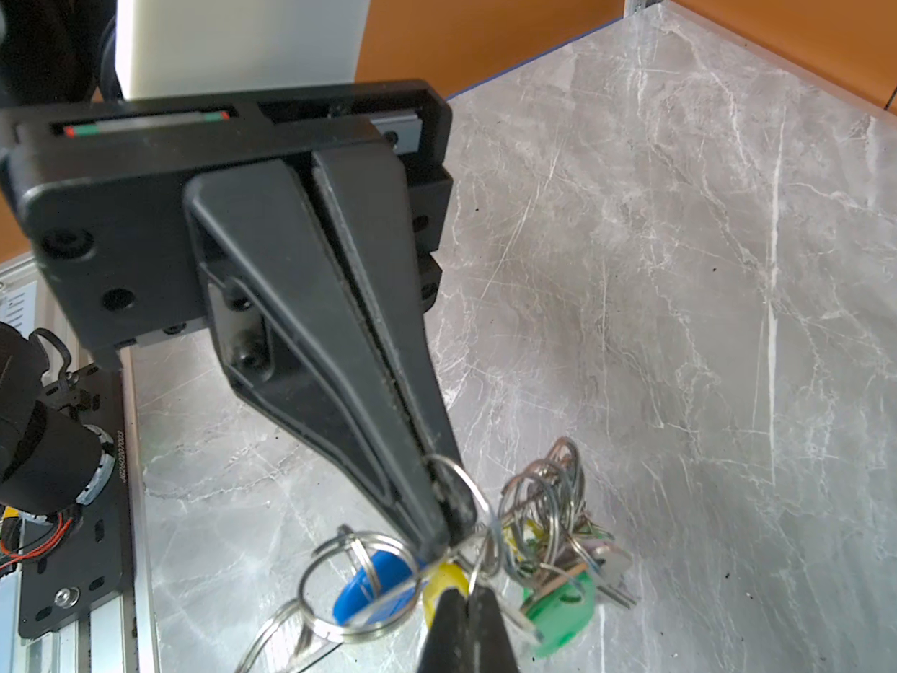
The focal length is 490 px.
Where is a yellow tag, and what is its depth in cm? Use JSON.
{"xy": [448, 578], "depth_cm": 9.6}
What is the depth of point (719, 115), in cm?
48.9
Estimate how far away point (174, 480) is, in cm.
36.1
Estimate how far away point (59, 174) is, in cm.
8.4
